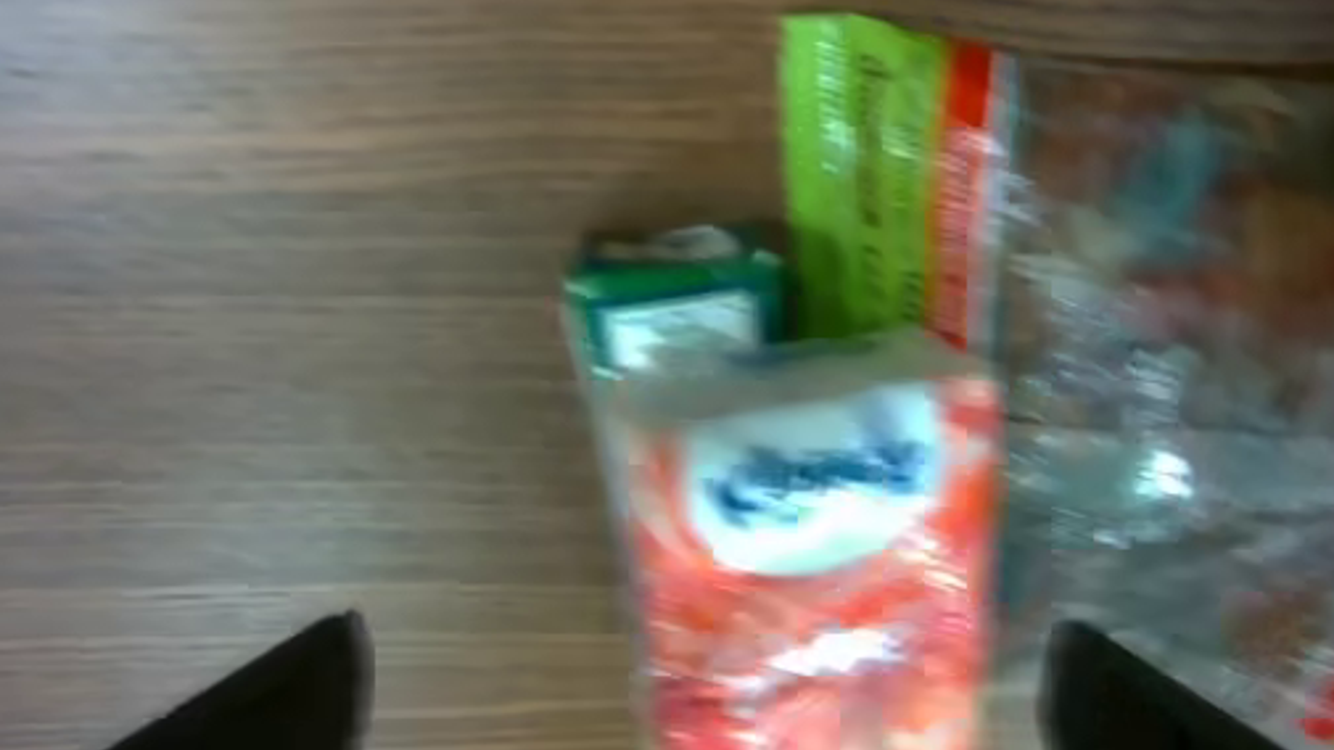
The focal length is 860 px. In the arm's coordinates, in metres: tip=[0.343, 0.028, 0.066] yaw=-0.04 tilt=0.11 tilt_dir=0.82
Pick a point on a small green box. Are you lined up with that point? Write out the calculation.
Small green box: pixel (672, 294)
Going straight down, the gripper lands at: (693, 555)
Error right in the picture ≈ -0.002 m
Error up in the picture ≈ 0.028 m
Picture right, in the arm's axes = (cos(yaw), sin(yaw)) = (cos(-0.04), sin(-0.04)) = (0.999, -0.040)
Picture up, in the arm's axes = (-sin(yaw), cos(yaw)) = (0.040, 0.999)
Move = error right * picture right + error up * picture up = -0.002 * (0.999, -0.040) + 0.028 * (0.040, 0.999) = (-0.001, 0.028) m
New position = tip + move = (0.343, 0.028) + (-0.001, 0.028) = (0.342, 0.056) m
Distance to move = sqrt((-0.001)^2 + 0.028^2) = 0.028 m
Lined up (within 0.02 m)? 0.028 >= 0.02, so no
